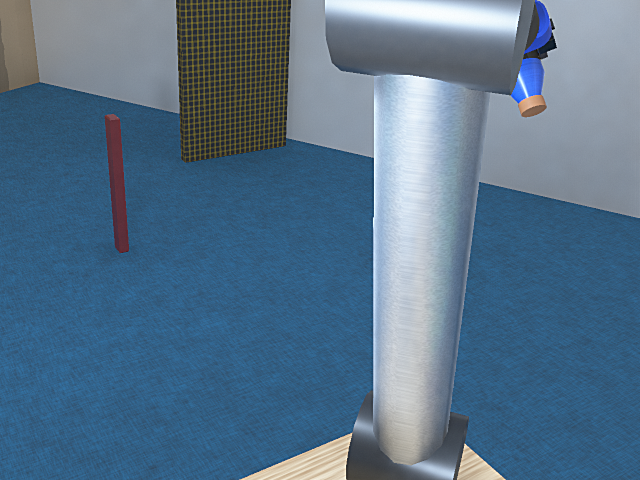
(1) Estimate the distance from the camera to the spot at (215, 191).
Solution: Approximately 299 cm
(2) If I'm looking through this camera, how far away is the spot at (18, 306)?
Solution: Approximately 217 cm
(3) what is distance of the spot at (354, 476) to the camera
Solution: Approximately 61 cm
(4) What's the distance to the spot at (545, 33) from the camera position?
Solution: Approximately 79 cm
(5) What is the depth value of the spot at (487, 86)?
Solution: Approximately 34 cm
(6) How far is the spot at (332, 425) from me, looking through this camera?
Solution: Approximately 179 cm
(7) If you measured straight from the spot at (215, 191) to the spot at (540, 225) with a ruler, what would you get?
Solution: Approximately 128 cm
(8) So how far away from us is the spot at (540, 225) in this picture?
Solution: Approximately 287 cm
